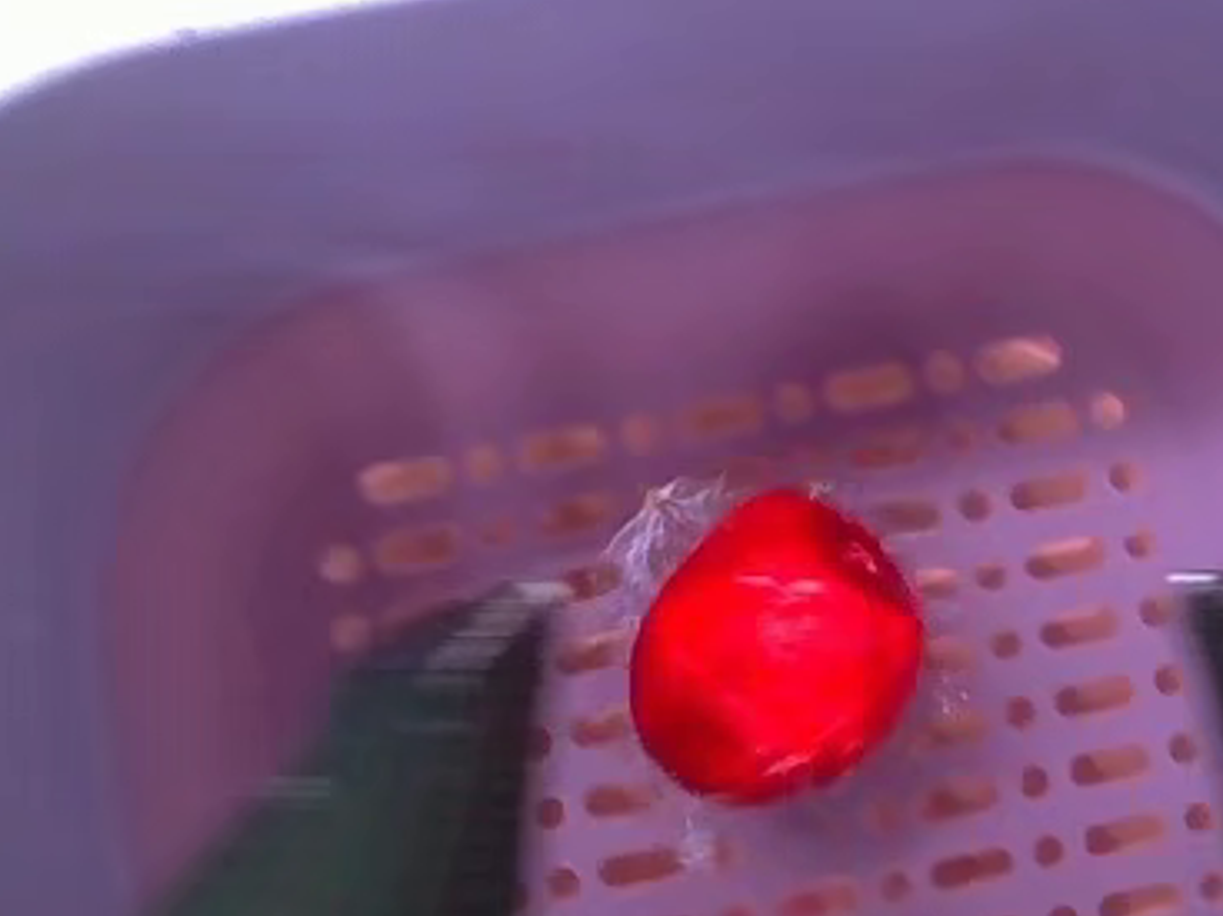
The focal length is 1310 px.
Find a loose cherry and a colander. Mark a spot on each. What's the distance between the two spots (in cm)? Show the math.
Loose cherry: pixel (771, 644), depth ≈ 12.0 cm
Colander: pixel (791, 81), depth ≈ 10.5 cm
Gap across the image ≈ 4.7 cm
Depth gap = 12.0 − 10.5 = 1.5 cm
Straight-line distance = √(gap across the image² + depth gap²) = √(4.7² + 1.5²) = 4.9 cm
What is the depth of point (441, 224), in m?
0.122
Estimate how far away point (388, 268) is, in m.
0.129
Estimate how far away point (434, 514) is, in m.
0.145
